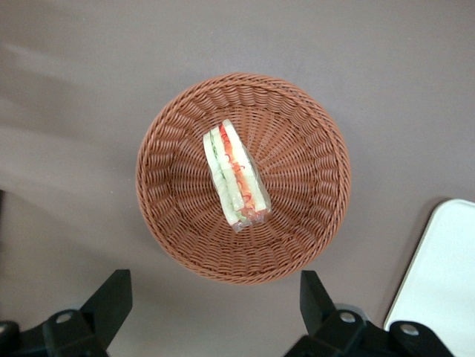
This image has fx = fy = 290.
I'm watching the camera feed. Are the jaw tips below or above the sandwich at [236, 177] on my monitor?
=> below
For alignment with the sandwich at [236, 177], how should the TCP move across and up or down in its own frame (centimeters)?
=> 1 centimeter to the right; 3 centimeters up
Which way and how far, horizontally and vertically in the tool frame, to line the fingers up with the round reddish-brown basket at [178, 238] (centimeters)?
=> 8 centimeters to the left; 7 centimeters down
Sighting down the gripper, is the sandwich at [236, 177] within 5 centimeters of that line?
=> yep
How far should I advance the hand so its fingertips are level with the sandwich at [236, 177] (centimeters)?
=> 18 centimeters
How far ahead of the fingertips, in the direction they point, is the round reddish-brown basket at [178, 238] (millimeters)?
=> 254 millimeters
